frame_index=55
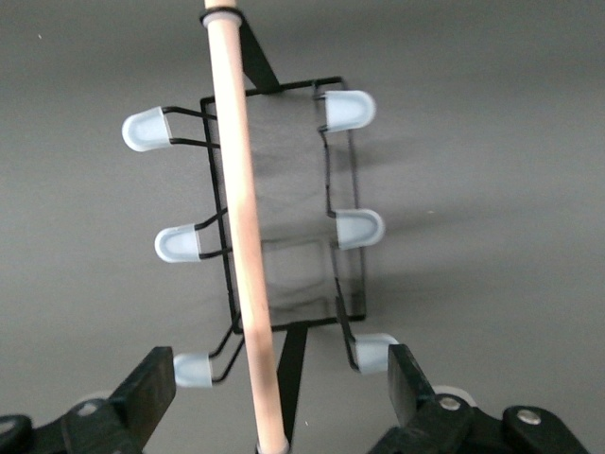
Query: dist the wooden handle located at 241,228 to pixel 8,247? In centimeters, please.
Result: 33.2 cm
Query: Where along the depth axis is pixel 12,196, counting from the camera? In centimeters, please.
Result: 36.1 cm
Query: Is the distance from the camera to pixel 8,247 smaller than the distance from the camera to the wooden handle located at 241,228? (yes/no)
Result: No
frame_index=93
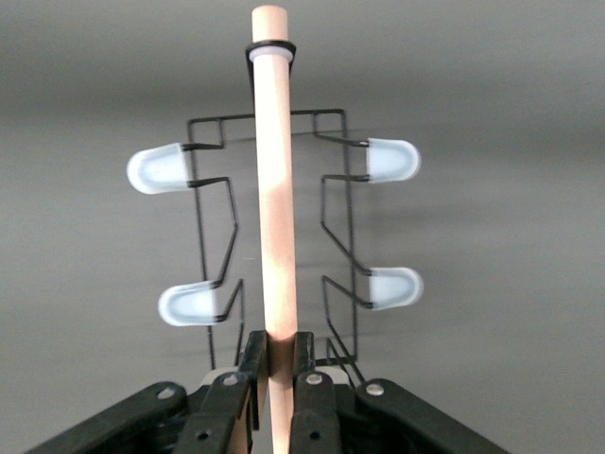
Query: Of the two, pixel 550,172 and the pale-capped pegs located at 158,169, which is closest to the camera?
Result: The pale-capped pegs located at 158,169
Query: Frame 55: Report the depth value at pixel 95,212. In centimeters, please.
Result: 36.0 cm
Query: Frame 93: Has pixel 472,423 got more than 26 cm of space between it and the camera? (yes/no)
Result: Yes
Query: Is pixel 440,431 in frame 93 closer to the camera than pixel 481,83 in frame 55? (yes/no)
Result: Yes
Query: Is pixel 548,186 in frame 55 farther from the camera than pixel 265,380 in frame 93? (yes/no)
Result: Yes
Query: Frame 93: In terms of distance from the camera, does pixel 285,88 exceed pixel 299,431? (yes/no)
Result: Yes
